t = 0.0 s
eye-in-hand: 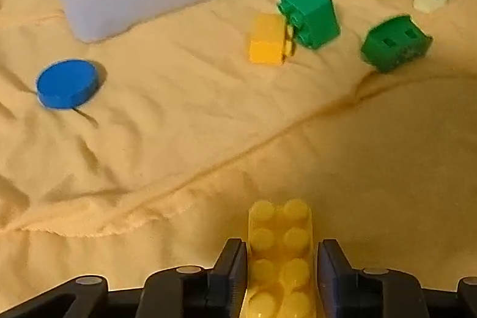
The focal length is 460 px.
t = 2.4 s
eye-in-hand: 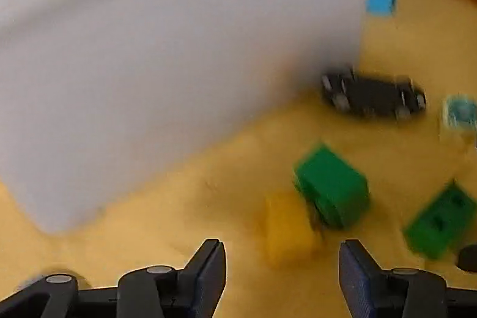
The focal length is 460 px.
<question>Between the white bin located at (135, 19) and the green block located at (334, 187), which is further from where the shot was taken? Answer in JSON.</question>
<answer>{"value": "green block"}</answer>
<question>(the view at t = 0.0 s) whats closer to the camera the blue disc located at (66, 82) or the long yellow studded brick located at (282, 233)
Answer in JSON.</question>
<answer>{"value": "long yellow studded brick"}</answer>
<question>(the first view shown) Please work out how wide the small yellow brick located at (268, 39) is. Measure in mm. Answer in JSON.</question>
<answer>{"value_mm": 25}</answer>
